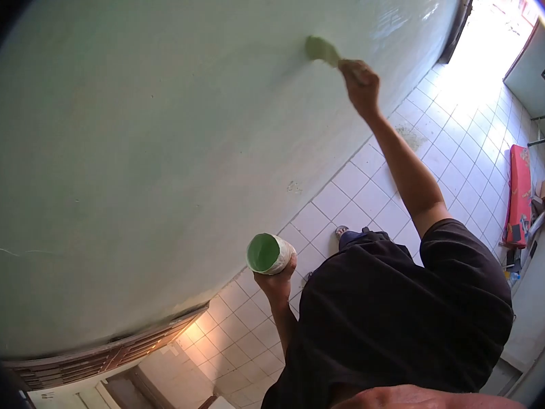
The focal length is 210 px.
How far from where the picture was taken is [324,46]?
0.36m

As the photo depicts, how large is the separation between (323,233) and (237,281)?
77.3cm

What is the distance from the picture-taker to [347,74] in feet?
1.16

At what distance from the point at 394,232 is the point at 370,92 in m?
1.31

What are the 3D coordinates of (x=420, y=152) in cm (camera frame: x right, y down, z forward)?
(113.8, -40.5, 129.4)

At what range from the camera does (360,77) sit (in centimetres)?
33.9

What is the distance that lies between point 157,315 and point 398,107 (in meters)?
2.25

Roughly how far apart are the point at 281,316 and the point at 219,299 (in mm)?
1358

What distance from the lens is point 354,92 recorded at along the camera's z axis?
366 mm

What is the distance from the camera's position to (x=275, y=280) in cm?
46.0

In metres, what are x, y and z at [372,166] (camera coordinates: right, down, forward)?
(0.737, -0.280, 1.410)

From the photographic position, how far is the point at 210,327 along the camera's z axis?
1590mm

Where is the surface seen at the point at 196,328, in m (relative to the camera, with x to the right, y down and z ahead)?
(-0.723, 1.170, 1.638)

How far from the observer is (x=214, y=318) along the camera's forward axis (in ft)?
5.24

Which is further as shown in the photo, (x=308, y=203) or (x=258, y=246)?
(x=308, y=203)

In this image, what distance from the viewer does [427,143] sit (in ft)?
4.23

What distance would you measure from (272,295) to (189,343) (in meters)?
1.89

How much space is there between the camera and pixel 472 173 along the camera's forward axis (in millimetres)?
1125

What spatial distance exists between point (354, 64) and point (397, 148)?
19.3cm
